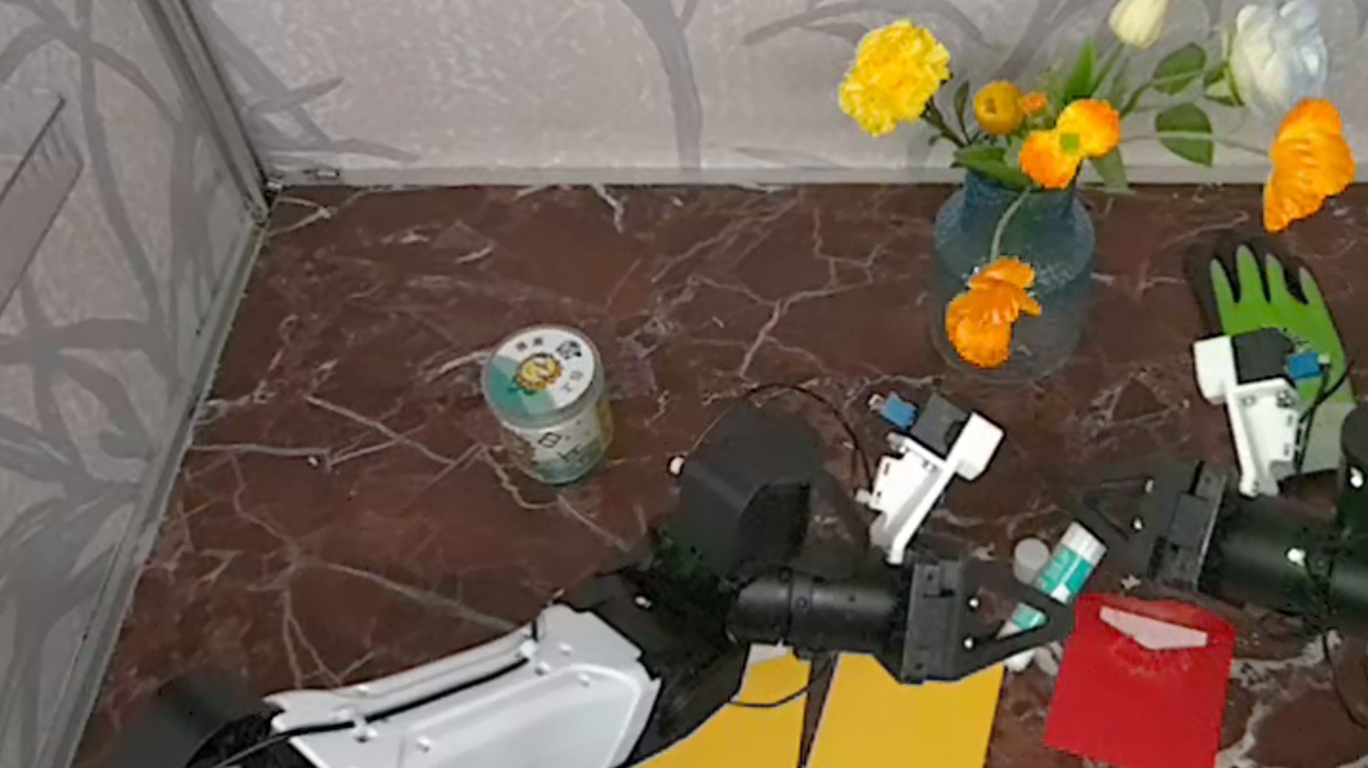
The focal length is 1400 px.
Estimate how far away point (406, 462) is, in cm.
105.8
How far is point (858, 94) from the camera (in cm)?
89.6
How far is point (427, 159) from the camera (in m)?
1.26
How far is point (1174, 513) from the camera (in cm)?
70.8
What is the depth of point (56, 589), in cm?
99.5
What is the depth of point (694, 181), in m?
1.25
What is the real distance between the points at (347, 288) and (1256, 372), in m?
0.76
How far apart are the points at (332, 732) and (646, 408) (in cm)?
59.5
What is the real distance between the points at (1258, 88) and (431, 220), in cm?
71.7
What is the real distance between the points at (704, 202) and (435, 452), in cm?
31.9
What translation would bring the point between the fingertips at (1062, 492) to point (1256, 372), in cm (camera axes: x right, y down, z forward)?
9.8, -7.0, -4.1
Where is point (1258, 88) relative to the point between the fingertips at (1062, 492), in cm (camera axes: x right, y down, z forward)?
12.3, -23.5, 4.3
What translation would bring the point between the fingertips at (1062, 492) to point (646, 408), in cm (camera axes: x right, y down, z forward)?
-27.9, -2.5, 29.0
